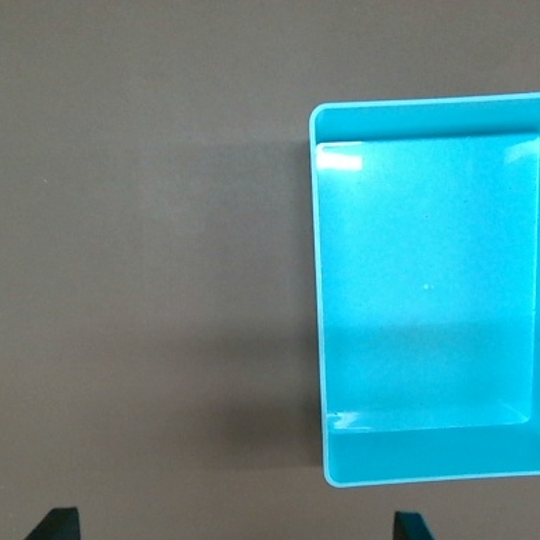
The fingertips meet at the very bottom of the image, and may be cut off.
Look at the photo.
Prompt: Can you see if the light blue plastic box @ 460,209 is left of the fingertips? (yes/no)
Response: No

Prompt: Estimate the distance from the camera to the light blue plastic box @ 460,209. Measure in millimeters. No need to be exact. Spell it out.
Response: Five hundred twenty-seven millimetres

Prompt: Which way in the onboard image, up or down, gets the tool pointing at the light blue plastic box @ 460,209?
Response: Up

